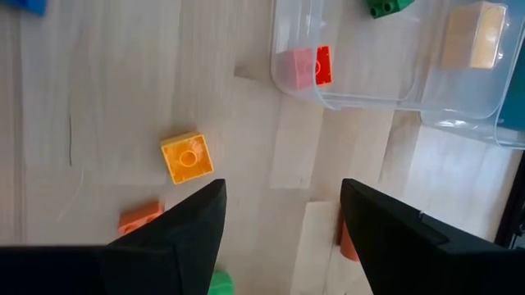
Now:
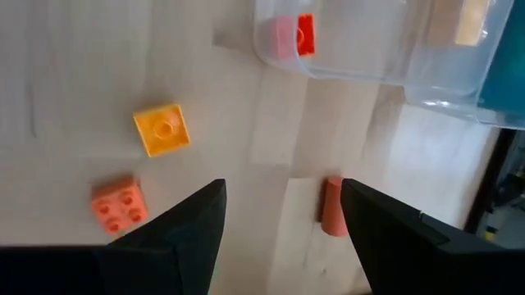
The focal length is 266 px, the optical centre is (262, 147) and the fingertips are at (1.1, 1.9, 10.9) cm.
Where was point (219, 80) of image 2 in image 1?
[240, 110]
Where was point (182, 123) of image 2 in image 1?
[205, 151]
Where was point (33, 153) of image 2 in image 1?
[69, 180]
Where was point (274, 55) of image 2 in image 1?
[292, 85]
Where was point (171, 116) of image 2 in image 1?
[195, 145]
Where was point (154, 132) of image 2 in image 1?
[179, 160]
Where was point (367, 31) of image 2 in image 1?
[382, 58]
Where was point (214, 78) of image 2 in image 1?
[235, 108]
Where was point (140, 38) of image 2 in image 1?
[167, 73]
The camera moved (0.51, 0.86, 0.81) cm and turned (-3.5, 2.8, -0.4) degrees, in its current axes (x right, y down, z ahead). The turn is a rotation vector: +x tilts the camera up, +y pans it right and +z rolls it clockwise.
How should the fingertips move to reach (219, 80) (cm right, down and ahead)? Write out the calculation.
Match in image 1: (240, 110)
Lens distortion: small
Corrected for the turn = (240, 110) rotated by (3.5, -2.8, 0.4) degrees = (227, 93)
Shift in y = 93 - 80 = 13 px
Pixels from centre = 93 - 147 = -54 px
Depth = (focal length · move down - pixels from centre · move ahead) / shift = (266 · 0.86 - (-54) · 0.81) / 13 = (228.76 - (-43.74)) / 13 = 272.5 / 13 = 21.0 cm
Right of the camera = (x - centre x) · depth / focal length = (219 - 262) · 21.0 / 266 = -3.4 cm
Down from the camera = (y - centre y) · depth / focal length = (80 - 147) · 21.0 / 266 = -5.3 cm
Offset = (right, down, depth) - fingertips = (-3.4, -5.3, 21.0) - (1.1, 1.9, 10.9) = (-4.5, -7.2, 10.1) cm
Would closing now pinch that exact spot? no
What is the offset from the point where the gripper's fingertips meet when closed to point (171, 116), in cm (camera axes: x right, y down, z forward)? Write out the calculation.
Match in image 1: (195, 145)
Lens distortion: small
Corrected for the turn = (195, 145) rotated by (3.5, -2.8, 0.4) degrees = (181, 128)
Shift in y = 128 - 116 = 12 px
Pixels from centre = 128 - 147 = -19 px
Depth = (focal length · move down - pixels from centre · move ahead) / shift = (266 · 0.86 - (-19) · 0.81) / 12 = (228.76 - (-15.39)) / 12 = 244.15 / 12 = 20.3 cm
Right of the camera = (x - centre x) · depth / focal length = (171 - 262) · 20.3 / 266 = -6.9 cm
Down from the camera = (y - centre y) · depth / focal length = (116 - 147) · 20.3 / 266 = -2.4 cm
Offset = (right, down, depth) - fingertips = (-6.9, -2.4, 20.3) - (1.1, 1.9, 10.9) = (-8.0, -4.3, 9.4) cm
Would closing now pinch that exact spot? no
